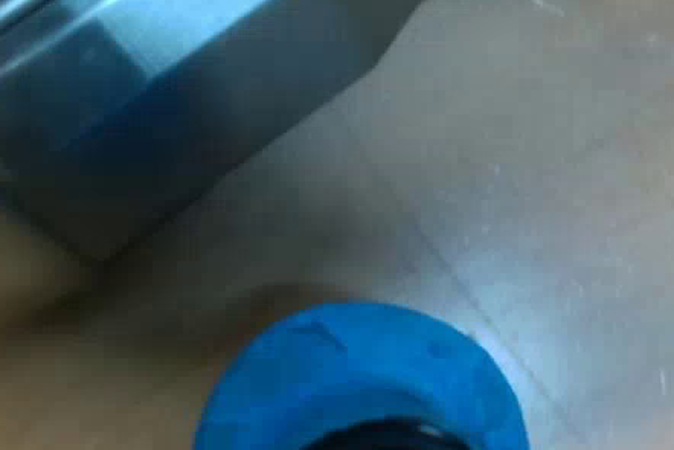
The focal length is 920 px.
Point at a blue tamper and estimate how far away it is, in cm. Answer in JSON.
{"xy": [354, 379], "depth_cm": 12.3}
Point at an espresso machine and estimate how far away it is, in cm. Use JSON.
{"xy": [141, 96], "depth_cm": 12.0}
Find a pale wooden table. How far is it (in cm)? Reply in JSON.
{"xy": [629, 173], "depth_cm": 17.7}
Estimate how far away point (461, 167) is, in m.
0.17
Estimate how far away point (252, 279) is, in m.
0.17
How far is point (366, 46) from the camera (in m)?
0.15
